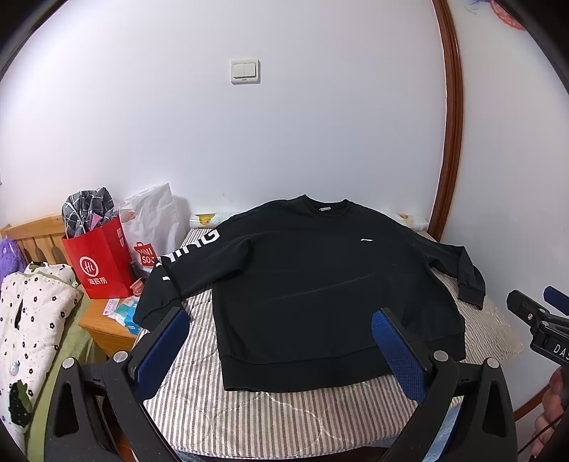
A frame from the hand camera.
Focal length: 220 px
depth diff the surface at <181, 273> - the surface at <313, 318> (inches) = 4.3
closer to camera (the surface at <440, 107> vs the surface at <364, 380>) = surface at <364, 380>
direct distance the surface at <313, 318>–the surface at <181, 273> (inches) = 12.4
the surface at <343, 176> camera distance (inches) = 27.3
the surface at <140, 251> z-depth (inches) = 24.6
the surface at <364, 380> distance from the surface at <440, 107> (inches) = 36.2
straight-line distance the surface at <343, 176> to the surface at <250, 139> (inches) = 13.0
